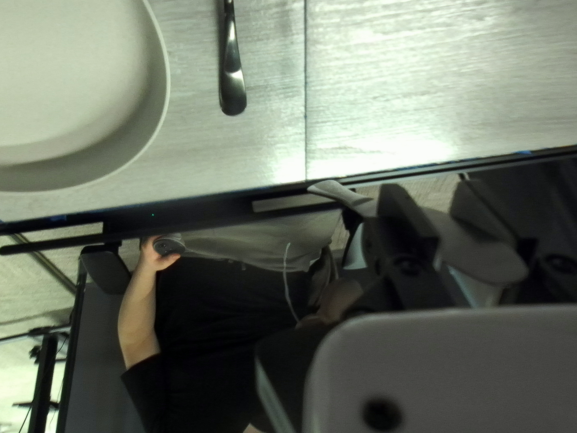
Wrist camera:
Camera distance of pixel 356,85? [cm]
Measured from the camera, pixel 356,85 is 34.8cm away.

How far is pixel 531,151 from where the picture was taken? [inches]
The range from the camera to pixel 531,151 is 18.0in.

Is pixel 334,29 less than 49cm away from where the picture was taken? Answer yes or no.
Yes

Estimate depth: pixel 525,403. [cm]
The estimated depth of pixel 525,403 from the camera is 7.0cm.

